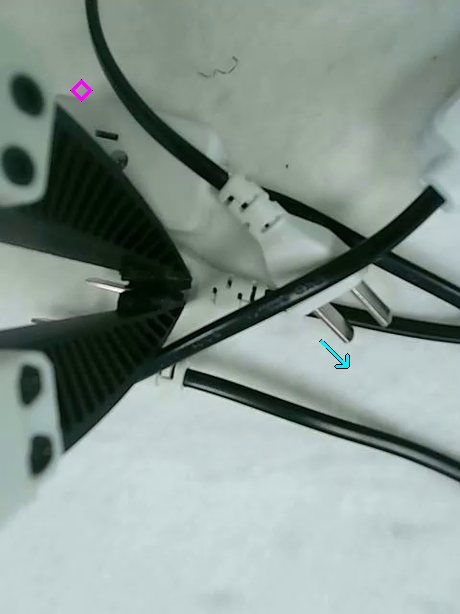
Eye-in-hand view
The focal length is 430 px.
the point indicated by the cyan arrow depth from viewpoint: 12.2 cm
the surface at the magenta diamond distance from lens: 13.5 cm
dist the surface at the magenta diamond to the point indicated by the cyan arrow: 11.6 cm
